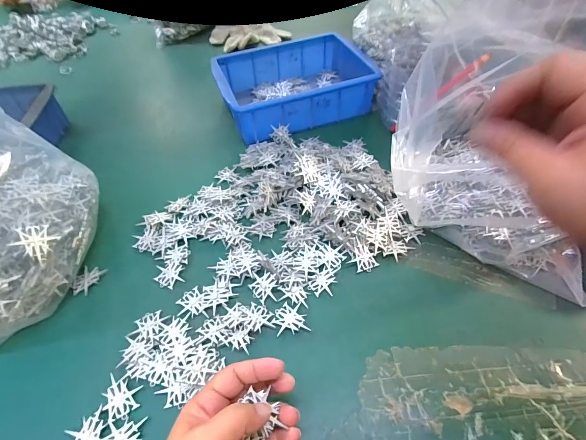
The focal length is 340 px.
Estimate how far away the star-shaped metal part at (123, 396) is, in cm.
30.5
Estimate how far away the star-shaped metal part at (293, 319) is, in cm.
34.5
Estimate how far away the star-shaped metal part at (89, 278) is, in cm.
38.6
